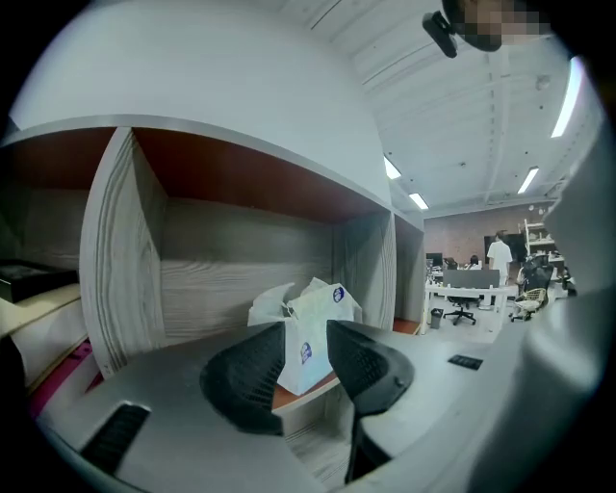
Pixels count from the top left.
Looking at this photo, what's the depth of the spot at [349, 138]? -> 40.4 cm
In this picture, how far from the camera is the spot at [270, 193]? -> 16.5 cm
Pick the farther one: the spot at [318, 304] or the spot at [412, 194]. -> the spot at [412, 194]
Please determine how far apart the spot at [173, 259] and the spot at [270, 193] are. -> 15.5 cm
